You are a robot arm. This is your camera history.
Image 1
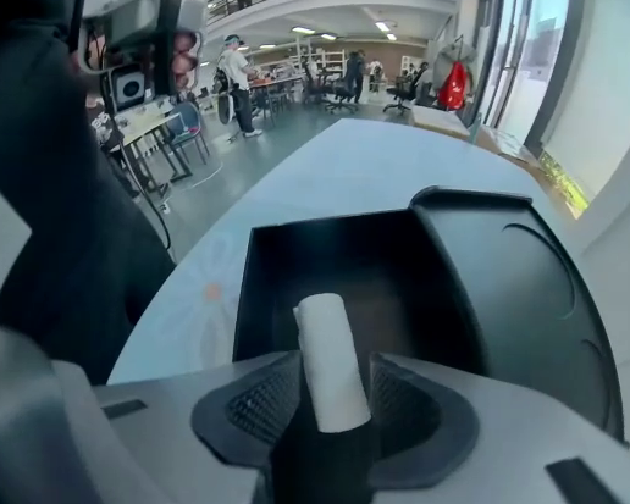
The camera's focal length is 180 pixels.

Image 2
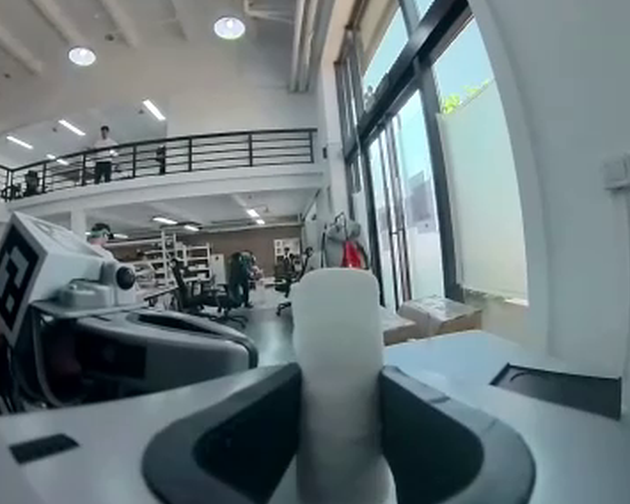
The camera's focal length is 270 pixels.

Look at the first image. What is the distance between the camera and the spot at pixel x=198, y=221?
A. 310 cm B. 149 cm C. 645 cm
B
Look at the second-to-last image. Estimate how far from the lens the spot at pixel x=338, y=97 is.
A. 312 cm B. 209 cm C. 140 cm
A
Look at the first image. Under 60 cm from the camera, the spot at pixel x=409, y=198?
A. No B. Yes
B
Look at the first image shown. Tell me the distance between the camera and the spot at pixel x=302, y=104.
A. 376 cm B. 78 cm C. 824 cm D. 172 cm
A
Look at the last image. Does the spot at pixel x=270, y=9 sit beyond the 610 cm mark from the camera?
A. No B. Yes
A
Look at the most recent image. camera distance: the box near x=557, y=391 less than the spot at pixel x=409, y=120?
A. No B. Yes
B
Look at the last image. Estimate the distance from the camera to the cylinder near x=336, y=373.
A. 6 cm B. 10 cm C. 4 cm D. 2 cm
B
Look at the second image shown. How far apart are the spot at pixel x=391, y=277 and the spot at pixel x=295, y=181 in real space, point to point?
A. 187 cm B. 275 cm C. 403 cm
B
